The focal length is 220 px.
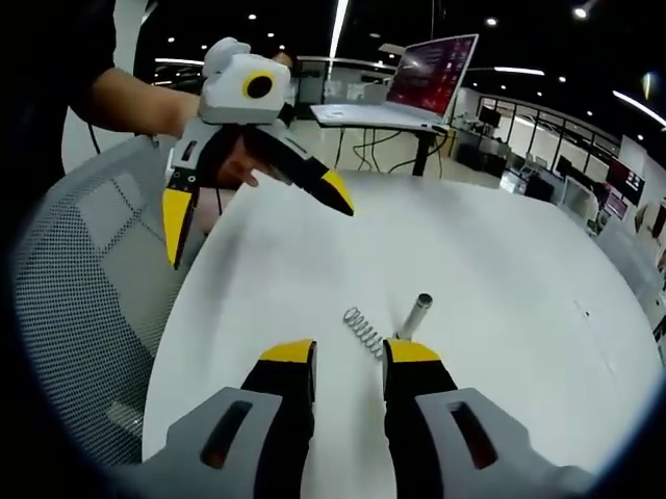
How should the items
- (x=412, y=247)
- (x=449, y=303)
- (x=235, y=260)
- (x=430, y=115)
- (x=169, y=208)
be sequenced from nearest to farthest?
(x=169, y=208) < (x=449, y=303) < (x=235, y=260) < (x=412, y=247) < (x=430, y=115)

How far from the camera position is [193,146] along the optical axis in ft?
0.426

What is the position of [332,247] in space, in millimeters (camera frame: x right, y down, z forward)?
(-11, 4, 269)

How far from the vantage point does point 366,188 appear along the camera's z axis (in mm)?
433

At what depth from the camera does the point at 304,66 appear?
420.4cm

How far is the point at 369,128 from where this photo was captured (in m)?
0.357

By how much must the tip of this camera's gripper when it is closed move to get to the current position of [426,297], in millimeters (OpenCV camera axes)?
(54, -25, 14)

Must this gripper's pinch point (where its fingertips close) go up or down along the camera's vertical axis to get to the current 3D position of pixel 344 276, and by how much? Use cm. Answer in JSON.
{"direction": "up", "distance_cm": 2.8}

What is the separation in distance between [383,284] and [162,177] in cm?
30.4

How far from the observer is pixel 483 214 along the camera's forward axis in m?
0.411

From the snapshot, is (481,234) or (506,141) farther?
(506,141)

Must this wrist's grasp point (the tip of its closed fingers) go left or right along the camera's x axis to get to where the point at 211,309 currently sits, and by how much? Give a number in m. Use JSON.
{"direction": "left", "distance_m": 0.126}

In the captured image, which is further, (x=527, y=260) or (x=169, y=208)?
(x=527, y=260)

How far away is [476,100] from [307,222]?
21.220 ft

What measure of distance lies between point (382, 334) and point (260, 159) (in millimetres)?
207

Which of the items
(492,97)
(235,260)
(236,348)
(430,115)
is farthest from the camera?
(492,97)

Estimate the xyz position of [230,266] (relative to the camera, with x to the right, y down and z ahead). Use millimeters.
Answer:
(-124, 25, 224)

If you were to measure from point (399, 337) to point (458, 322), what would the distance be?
0.240 ft

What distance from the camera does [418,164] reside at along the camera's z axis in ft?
1.995

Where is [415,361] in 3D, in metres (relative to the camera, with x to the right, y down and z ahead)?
(0.031, 0.050, 0.080)

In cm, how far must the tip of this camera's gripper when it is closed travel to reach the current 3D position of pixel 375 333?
5.4

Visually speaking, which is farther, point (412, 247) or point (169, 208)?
point (412, 247)

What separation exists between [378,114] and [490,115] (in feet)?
15.706

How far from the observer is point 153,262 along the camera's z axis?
17.4 cm

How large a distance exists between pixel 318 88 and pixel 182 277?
19.464 ft

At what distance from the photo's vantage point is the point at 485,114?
10.618 ft

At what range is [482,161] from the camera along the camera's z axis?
380.7cm
